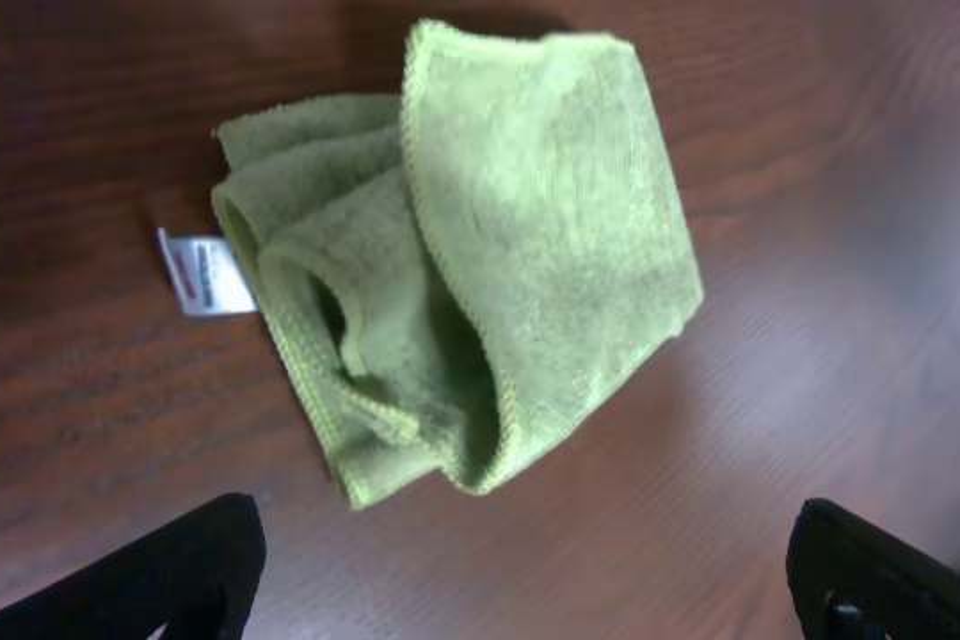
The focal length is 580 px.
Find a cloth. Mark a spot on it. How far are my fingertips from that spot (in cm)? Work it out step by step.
Where the fingertips would meet: pixel (513, 525), depth ≈ 9.5 cm
Cloth: pixel (454, 221), depth ≈ 15.8 cm
Forward = object depth − fingertip depth = 15.8 − 9.5 = 6.3 cm
Right of the fingertips ≈ -1.7 cm
Down from the fingertips ≈ -6.1 cm
Straight-line distance = √(forward² + right² + down²) = √(6.3² + (-1.7)² + (-6.1)²) = 8.9 cm
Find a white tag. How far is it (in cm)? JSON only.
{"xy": [208, 283], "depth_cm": 16.2}
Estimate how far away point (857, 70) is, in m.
0.409
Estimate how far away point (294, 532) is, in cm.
17.3
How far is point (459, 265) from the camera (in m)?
0.154
